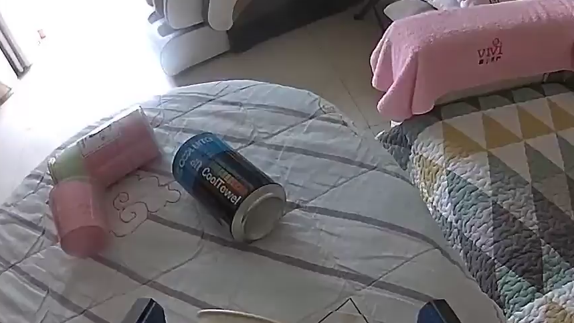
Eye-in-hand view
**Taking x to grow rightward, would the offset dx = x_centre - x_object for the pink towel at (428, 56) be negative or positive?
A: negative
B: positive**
A

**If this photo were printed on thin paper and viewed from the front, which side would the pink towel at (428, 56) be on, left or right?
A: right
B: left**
A

